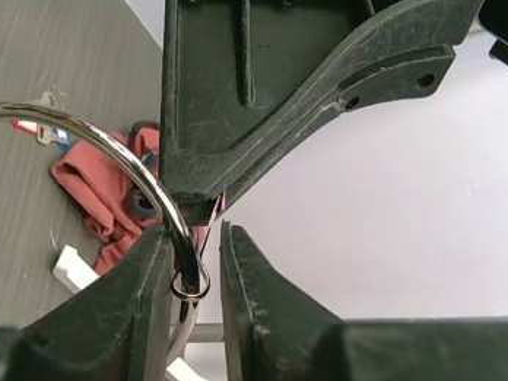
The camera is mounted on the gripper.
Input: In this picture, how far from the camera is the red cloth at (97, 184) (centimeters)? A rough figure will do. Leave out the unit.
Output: 70
